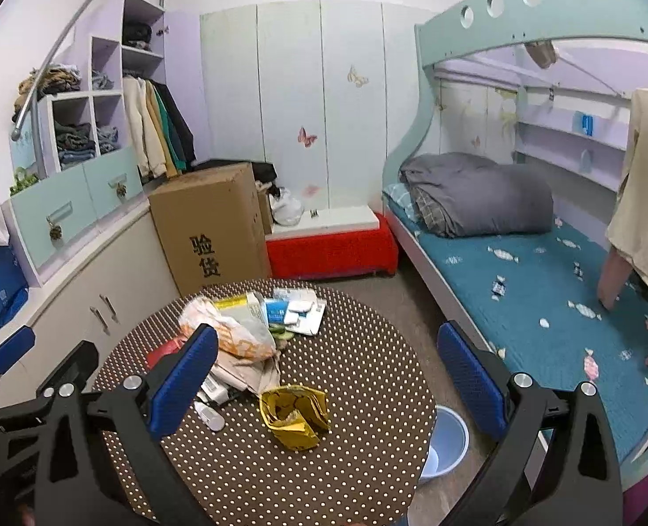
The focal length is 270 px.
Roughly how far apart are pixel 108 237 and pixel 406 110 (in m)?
1.80

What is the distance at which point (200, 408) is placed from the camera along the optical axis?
0.31m

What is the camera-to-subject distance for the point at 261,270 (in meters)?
1.29

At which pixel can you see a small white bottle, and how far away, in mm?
(209,415), 291 mm

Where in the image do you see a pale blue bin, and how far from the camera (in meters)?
(447, 439), 0.694 meters

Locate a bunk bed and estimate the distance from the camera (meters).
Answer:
[547, 285], 0.859 meters

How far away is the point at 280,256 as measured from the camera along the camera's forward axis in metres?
1.59

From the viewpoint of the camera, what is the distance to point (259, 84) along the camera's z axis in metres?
1.39

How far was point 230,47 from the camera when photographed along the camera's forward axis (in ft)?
4.04

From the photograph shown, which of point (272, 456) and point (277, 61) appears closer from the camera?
point (272, 456)

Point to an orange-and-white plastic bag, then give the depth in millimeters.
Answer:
(229, 329), 333 millimeters

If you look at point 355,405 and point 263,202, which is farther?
point 263,202

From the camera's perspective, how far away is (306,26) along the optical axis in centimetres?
120.5

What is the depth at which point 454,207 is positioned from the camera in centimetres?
120.0

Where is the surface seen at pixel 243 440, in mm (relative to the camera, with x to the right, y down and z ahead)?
(-104, 232, 286)

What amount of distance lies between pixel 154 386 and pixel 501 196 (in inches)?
60.47

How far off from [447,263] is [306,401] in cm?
100.1

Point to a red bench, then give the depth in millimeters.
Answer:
(331,249), 1607 millimeters

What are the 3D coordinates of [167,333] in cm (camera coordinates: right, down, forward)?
(-30.9, 14.3, 46.2)

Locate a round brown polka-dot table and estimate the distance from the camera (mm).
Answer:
(361, 364), 387 mm

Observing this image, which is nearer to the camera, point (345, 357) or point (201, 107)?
point (345, 357)

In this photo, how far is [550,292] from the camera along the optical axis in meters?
0.82

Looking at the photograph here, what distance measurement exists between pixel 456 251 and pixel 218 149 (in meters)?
1.54
